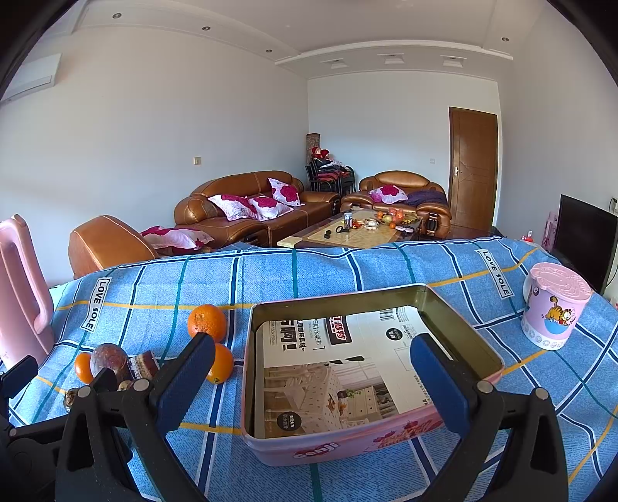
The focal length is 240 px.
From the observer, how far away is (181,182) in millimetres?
2187

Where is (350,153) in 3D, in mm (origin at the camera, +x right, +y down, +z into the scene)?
(699, -2061, 3957)

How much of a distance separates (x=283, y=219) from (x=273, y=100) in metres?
2.32

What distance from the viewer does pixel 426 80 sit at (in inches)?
111.20

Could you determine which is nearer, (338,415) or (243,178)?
(338,415)

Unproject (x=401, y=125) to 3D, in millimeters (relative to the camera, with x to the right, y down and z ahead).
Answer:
(1566, -2445, 3389)

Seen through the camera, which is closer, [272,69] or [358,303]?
[358,303]

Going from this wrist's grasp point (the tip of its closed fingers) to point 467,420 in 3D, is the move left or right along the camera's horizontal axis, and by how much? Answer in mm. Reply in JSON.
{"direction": "right", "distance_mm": 45}

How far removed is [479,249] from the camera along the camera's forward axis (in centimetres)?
32.7

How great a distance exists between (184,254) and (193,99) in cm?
207.0

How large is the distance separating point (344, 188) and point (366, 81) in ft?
7.18

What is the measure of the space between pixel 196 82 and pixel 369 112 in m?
2.95

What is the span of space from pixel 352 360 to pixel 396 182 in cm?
373.6

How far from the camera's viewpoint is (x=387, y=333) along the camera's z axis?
0.25m

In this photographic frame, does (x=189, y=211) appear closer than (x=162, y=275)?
No

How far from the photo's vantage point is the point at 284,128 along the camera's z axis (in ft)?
11.43

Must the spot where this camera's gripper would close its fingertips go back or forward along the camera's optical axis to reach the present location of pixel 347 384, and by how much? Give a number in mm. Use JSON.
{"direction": "forward", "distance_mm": 64}

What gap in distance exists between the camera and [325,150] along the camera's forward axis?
3.88 meters

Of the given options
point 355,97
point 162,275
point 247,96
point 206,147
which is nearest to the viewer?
point 162,275

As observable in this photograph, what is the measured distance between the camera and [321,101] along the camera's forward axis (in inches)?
148.81

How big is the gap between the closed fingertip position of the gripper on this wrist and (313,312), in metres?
0.13

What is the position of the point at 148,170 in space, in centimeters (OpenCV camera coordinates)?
(-161.4, -94.2, 179.4)

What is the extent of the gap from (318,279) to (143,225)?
2.35m

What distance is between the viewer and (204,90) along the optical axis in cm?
204.2

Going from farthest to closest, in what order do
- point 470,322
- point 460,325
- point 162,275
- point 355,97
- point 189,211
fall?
1. point 355,97
2. point 189,211
3. point 162,275
4. point 470,322
5. point 460,325

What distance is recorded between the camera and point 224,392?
18.4 centimetres

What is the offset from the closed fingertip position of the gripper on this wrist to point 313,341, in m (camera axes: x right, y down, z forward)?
(0.001, 0.044, 0.114)
